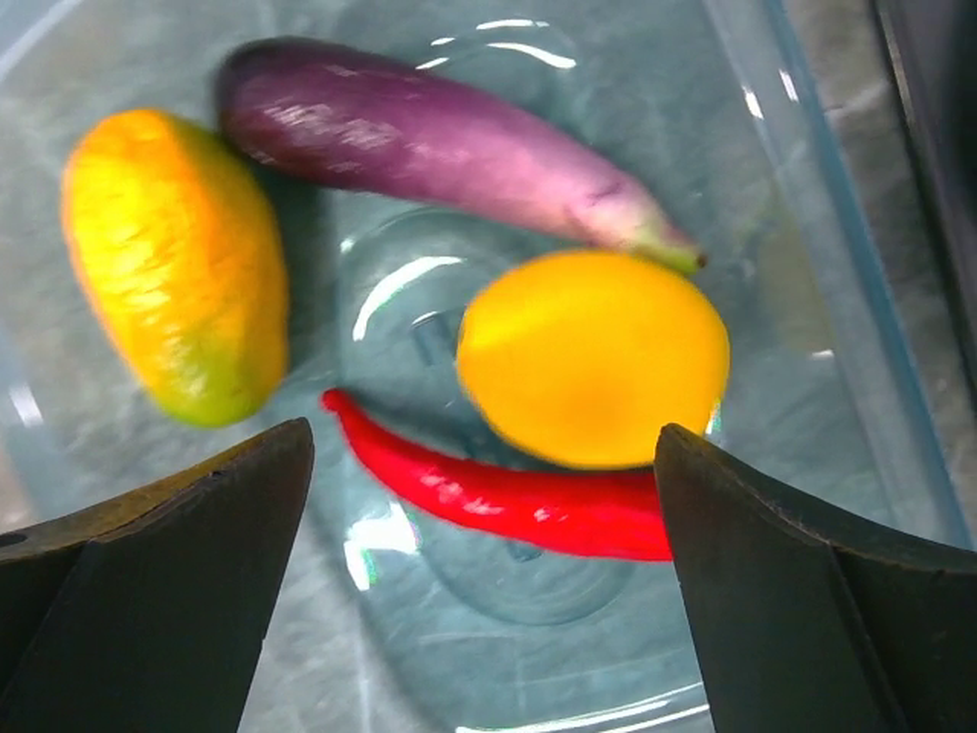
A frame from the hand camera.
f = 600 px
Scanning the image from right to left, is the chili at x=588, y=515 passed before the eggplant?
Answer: yes
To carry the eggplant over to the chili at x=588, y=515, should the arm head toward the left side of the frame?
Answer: no
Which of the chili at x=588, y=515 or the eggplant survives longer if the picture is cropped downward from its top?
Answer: the chili
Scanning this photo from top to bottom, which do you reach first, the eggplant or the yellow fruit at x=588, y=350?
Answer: the eggplant
